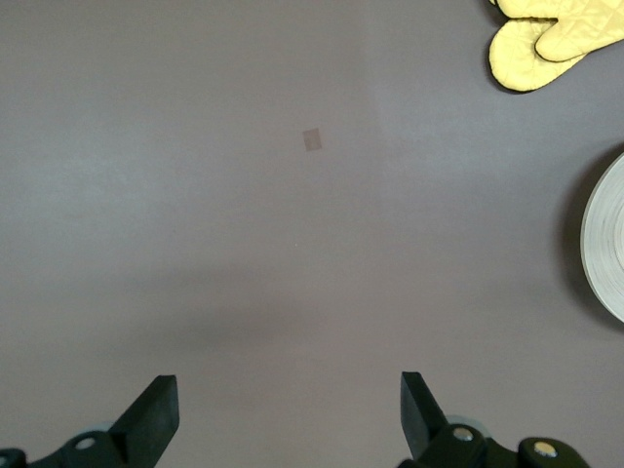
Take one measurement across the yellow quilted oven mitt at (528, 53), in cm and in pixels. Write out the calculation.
Real size ≈ 10.0 cm
Opposite edges: (505, 24), (551, 81)
Apparent size = √((551 − 505)² + (81 − 24)²) = 73 px
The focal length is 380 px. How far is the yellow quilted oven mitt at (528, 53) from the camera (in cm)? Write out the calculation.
Distance = focal length × real size / apparent size = 380 × 10.0 / 73 = 52.1 cm
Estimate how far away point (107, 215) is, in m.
0.580
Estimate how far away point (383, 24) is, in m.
0.531
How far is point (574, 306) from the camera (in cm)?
56.2
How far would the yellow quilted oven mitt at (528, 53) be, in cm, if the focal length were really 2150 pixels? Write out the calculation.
Distance = focal length × real size / apparent size = 2150 × 10.0 / 73 = 294.5 cm
